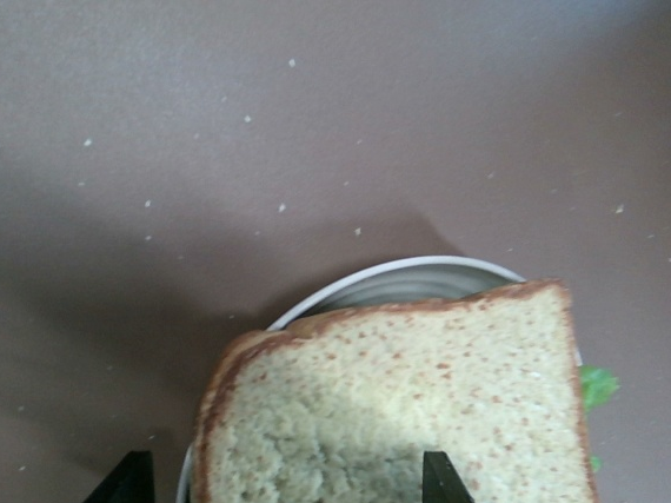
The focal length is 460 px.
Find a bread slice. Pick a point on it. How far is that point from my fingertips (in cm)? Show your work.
Where the fingertips would meet: pixel (289, 460), depth ~ 16.4 cm
Bread slice: pixel (323, 411), depth ~ 15.4 cm
Forward = object depth - fingertip depth = 15.4 - 16.4 = -1.0 cm
Right of the fingertips ~ 1.2 cm
Down from the fingertips ~ -2.0 cm
Total distance = sqrt(forward**2 + right**2 + down**2) = sqrt((-1.0)**2 + 1.2**2 + (-2.0)**2) = 2.5 cm
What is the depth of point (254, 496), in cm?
15.2
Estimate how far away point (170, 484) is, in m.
0.192
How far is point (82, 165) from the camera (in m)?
0.154
